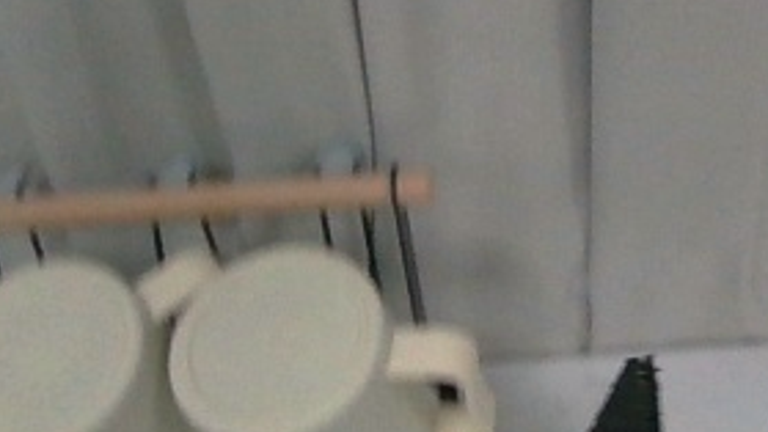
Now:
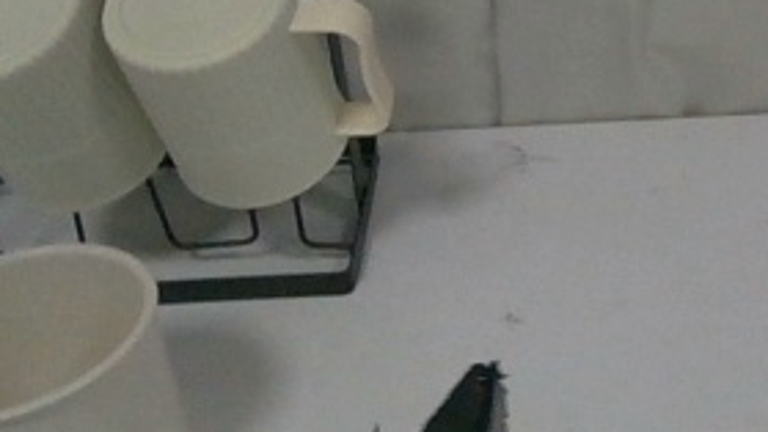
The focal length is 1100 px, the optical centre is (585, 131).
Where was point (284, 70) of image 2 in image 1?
[378, 413]
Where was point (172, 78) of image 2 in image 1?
out of view
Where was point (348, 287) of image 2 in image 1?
out of view
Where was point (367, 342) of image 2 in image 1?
out of view
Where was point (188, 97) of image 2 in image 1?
out of view
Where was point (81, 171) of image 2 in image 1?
out of view
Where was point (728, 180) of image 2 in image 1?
out of view
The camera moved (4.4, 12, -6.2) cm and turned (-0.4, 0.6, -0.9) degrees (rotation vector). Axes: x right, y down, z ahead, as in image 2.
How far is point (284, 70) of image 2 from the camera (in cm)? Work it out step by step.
In image 1: (378, 413)
Lens distortion: small
Corrected for the turn = (378, 413) rotated by (0.4, -0.6, 0.9) degrees = (362, 402)
Shift in y = 402 - 70 = 332 px
Pixels from centre = 402 - 131 = 271 px
Depth = (focal length * move down - pixels from centre * move ahead) / shift = (1100 * 12 - 271 * (-6.2)) / 332 = (13200 - (-1680.2)) / 332 = 14880.2 / 332 = 44.8 cm
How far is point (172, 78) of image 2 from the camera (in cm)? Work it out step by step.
In image 1: out of view, so can't triangulate
Depth ~ 42.2 cm
